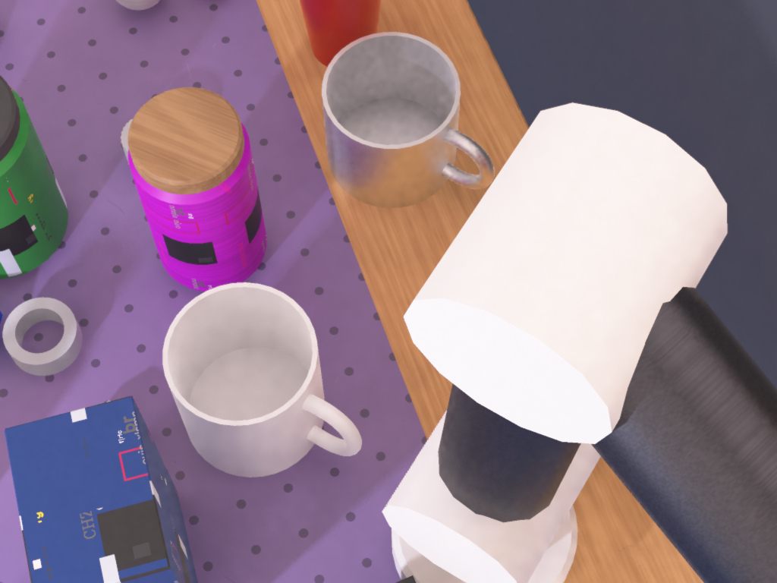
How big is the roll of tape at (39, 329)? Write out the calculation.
Real size ≈ 5.2 cm
Edge pixels: (25, 301), (60, 371)
Size in the image = √((60 - 25)² + (371 - 301)²) = 78 px
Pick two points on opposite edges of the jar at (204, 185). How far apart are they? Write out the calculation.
Real size ≈ 7.1 cm
Edge pixels: (141, 202), (255, 173)
Size in the image = √((255 - 141)² + (202 - 173)²) = 118 px
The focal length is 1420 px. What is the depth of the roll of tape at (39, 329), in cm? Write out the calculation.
Depth = focal length · real size / size in the image = 1420 · 5.2 / 78 = 94.7 cm
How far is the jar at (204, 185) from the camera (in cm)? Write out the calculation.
Depth = focal length · real size / size in the image = 1420 · 7.1 / 118 = 85.4 cm
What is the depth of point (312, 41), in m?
1.02
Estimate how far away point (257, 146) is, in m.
1.00
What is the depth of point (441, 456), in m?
0.72
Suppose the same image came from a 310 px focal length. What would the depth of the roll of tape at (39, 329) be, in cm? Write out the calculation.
Depth = focal length · real size / size in the image = 310 · 5.2 / 78 = 20.7 cm
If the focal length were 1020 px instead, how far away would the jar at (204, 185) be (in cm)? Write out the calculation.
Depth = focal length · real size / size in the image = 1020 · 7.1 / 118 = 61.4 cm
